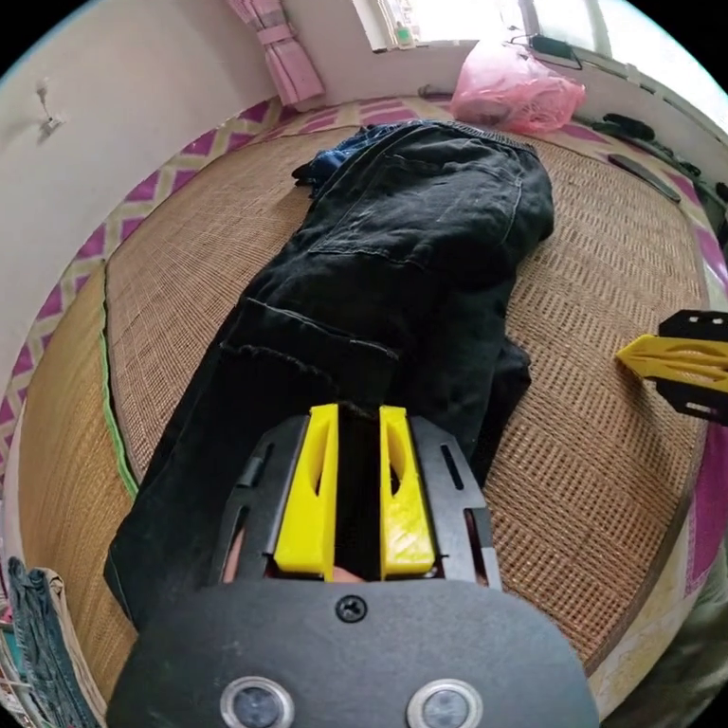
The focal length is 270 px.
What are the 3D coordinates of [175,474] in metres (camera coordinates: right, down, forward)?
(-0.243, 0.134, 0.272)

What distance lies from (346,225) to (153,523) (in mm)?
479

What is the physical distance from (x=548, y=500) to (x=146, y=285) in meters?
1.051

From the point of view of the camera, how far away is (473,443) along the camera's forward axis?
0.205 meters

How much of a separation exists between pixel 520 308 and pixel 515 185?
0.620 ft

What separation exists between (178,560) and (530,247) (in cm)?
59.5

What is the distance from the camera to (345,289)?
283 mm

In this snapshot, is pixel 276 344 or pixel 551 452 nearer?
pixel 551 452

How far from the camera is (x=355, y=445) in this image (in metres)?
0.233

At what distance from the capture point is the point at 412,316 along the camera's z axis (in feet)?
0.895

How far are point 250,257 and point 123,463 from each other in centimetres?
45.4

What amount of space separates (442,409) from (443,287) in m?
0.135

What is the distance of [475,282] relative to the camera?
0.277 meters

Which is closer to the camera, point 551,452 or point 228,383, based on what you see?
point 551,452

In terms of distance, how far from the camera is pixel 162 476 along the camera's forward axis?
275 mm

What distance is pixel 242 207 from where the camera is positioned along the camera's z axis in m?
0.697

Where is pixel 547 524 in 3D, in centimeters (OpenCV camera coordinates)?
(17.1, 14.0, 18.0)

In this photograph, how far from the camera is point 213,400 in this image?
29.0cm

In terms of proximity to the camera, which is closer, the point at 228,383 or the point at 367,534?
the point at 367,534

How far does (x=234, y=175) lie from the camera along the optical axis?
100.6 cm

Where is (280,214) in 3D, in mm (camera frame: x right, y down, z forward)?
(-193, -356, 566)
